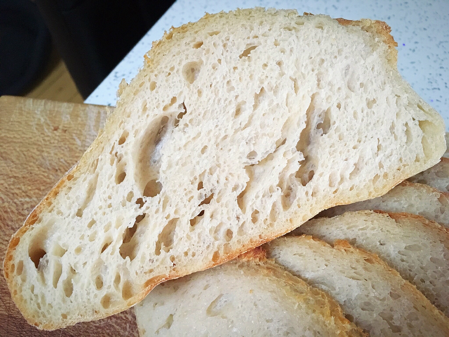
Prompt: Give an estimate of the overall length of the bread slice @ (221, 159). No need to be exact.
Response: Somewhere around 16 cm.

